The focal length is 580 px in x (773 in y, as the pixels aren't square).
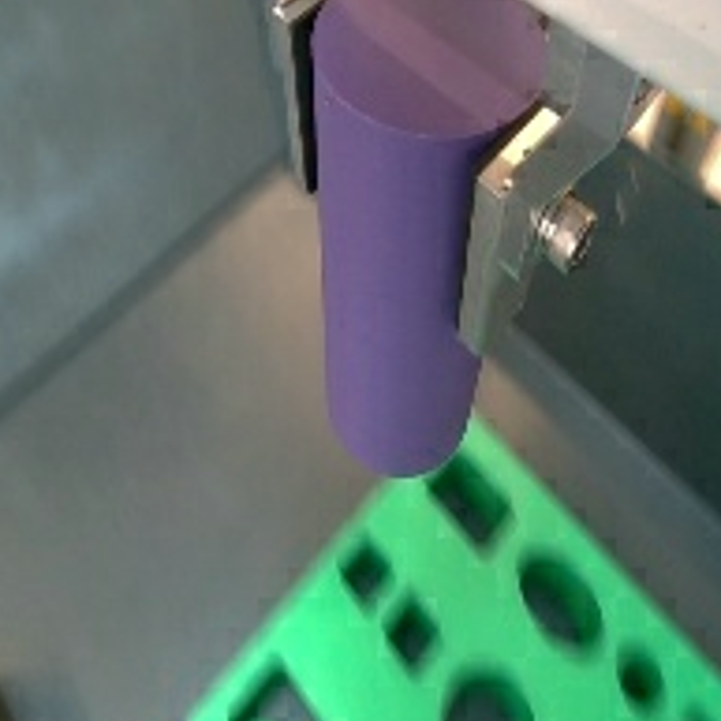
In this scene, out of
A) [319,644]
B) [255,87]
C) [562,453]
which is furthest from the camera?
[255,87]

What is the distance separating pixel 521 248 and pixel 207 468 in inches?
14.51

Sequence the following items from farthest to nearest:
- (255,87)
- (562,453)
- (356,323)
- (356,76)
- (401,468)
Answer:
(255,87) > (562,453) > (401,468) > (356,323) > (356,76)

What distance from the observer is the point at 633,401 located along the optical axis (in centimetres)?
42.4

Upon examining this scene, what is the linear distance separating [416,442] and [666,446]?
0.321 metres

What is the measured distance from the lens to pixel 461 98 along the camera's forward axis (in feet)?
0.379

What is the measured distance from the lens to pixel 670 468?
426 mm

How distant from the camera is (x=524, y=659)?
0.333m

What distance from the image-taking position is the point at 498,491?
1.245 ft

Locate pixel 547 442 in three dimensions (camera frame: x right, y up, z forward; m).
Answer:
(0.143, -0.047, 0.446)

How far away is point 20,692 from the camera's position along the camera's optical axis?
37.7 cm

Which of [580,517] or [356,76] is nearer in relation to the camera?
[356,76]

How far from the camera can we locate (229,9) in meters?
0.533

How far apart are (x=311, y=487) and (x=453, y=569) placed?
124 mm

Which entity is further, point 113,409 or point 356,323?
point 113,409

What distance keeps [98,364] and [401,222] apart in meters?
0.427

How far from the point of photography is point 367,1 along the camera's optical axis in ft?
0.428

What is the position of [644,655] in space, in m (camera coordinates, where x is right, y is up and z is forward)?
(0.165, -0.129, 0.335)

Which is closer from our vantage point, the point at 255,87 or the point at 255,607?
the point at 255,607

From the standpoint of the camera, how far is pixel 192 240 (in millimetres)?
542

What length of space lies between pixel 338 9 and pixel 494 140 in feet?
0.142

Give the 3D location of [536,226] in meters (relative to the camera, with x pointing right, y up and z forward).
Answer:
(0.033, 0.019, 0.109)

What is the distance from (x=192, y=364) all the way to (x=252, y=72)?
0.225 m
